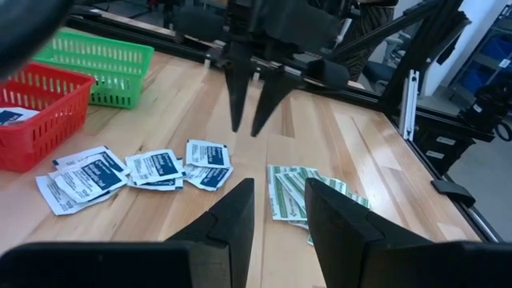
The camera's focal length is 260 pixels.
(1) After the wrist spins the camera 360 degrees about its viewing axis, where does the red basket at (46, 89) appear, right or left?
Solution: left
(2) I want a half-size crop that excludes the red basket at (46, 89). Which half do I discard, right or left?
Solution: left
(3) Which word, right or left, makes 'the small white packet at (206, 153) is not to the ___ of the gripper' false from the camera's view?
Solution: left
